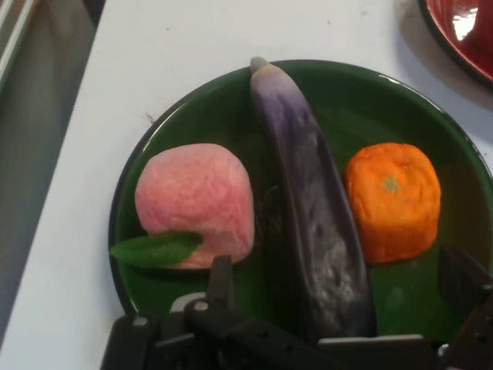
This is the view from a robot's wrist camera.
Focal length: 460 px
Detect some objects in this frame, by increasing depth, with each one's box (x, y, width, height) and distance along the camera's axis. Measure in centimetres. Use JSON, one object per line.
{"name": "purple eggplant", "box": [250, 57, 127, 285], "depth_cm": 23.1}
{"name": "pink peach", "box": [135, 143, 119, 126], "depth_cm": 23.4}
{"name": "green plate", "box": [109, 61, 384, 280], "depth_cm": 31.7}
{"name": "red bowl", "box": [419, 0, 74, 89], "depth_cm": 35.3}

